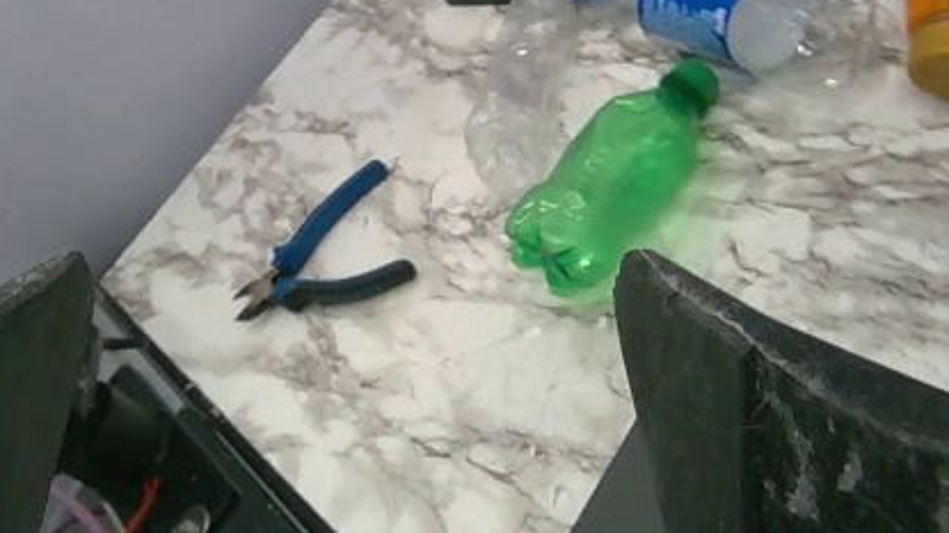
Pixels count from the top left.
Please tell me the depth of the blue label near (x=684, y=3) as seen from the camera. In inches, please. 20
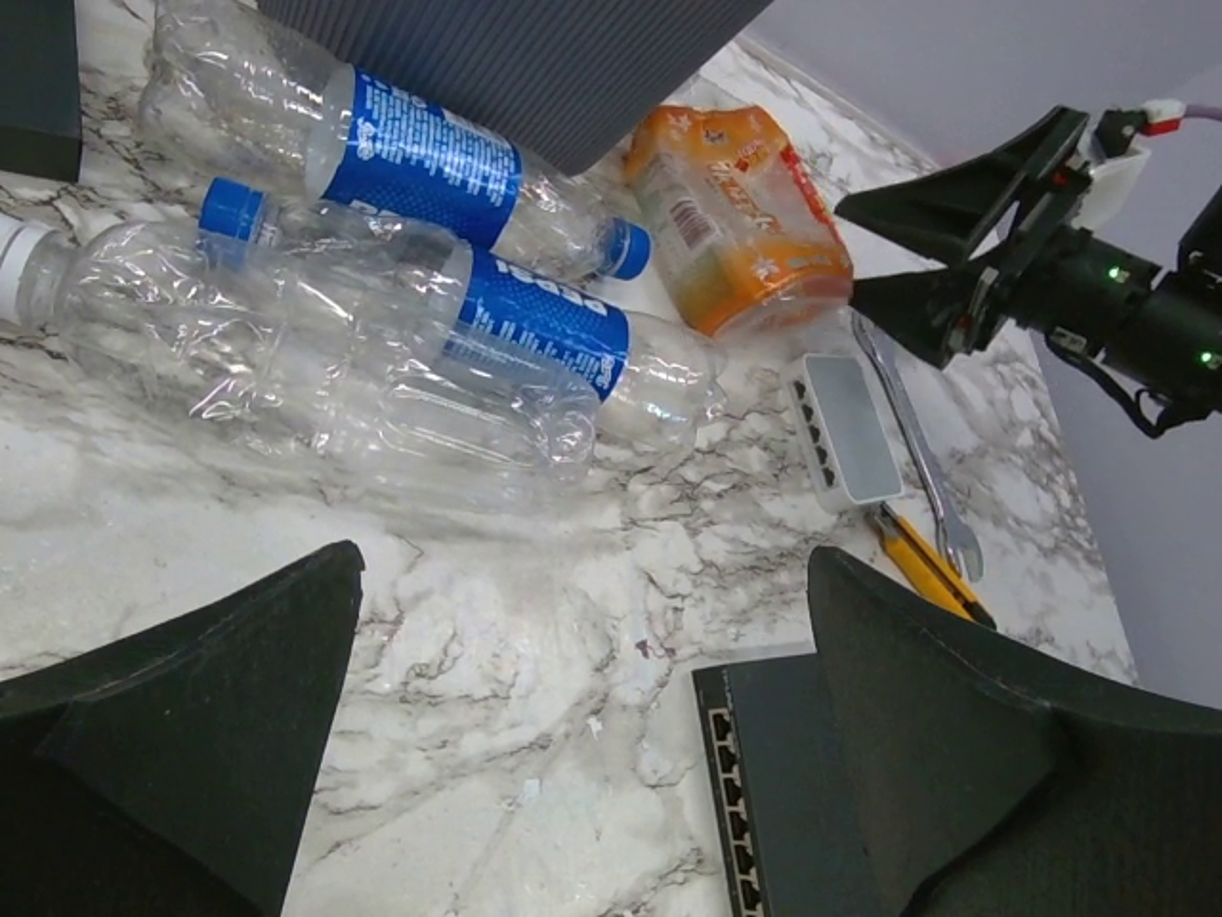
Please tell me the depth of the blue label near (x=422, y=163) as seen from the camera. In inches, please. 12
